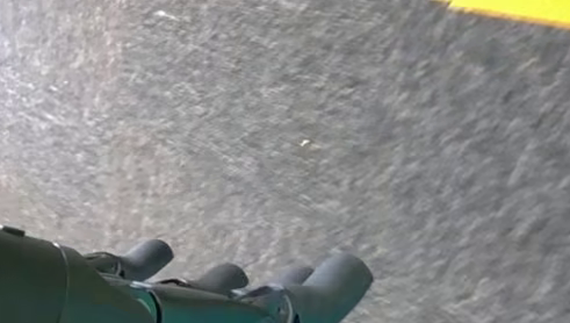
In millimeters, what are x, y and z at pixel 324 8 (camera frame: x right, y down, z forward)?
(39, -158, 522)

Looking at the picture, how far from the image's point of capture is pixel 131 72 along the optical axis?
0.68 metres

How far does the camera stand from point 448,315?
0.51 meters

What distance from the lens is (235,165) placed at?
0.61m

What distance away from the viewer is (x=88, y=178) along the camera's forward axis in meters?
0.76

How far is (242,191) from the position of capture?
0.61 meters

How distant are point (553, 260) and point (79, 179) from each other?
2.094ft

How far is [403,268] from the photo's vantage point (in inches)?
20.54

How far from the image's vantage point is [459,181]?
1.585ft

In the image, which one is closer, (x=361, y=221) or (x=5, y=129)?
(x=361, y=221)

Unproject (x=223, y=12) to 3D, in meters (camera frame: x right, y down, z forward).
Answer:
(-0.074, -0.178, 0.587)

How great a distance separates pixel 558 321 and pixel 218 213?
0.36 m

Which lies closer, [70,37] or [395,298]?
[395,298]

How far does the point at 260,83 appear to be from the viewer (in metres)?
0.57

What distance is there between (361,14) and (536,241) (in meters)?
0.26

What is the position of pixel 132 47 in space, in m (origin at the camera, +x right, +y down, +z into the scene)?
(-0.212, -0.160, 0.671)

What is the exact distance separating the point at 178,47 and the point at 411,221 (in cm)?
35.1

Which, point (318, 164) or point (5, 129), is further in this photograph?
point (5, 129)

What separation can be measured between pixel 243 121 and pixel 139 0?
232 millimetres

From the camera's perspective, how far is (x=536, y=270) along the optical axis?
462mm

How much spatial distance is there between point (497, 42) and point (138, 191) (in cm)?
48.9
